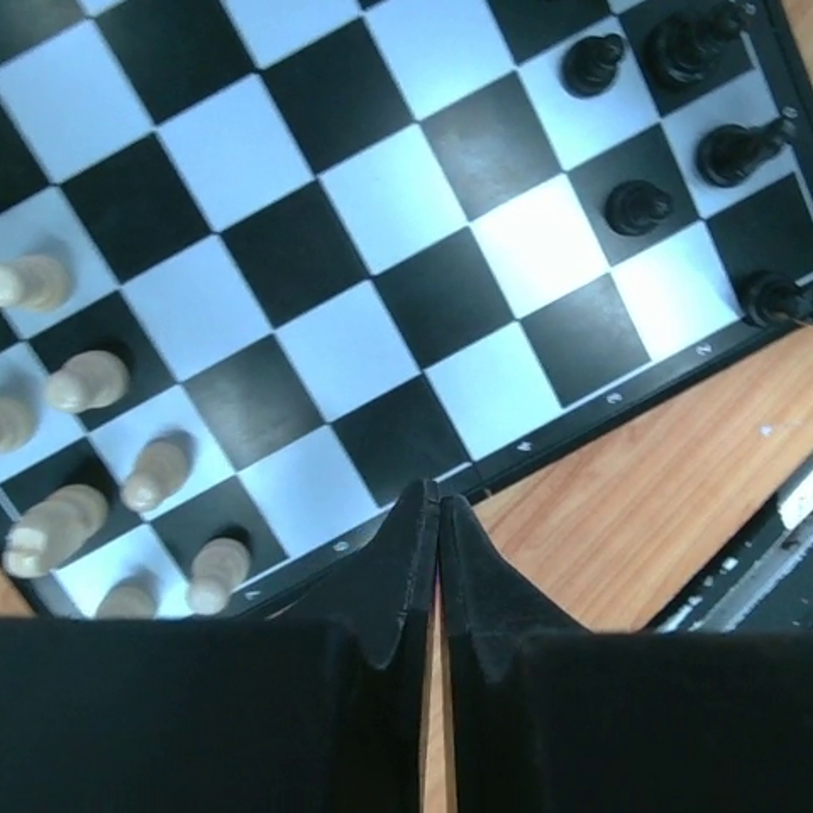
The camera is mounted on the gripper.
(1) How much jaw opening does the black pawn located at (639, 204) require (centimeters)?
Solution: 1.6 centimeters
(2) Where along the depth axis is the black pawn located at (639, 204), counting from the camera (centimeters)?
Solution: 20.9 centimeters
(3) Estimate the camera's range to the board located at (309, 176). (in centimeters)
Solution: 20.5 centimeters
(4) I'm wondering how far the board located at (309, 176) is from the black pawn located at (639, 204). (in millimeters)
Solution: 94 millimeters
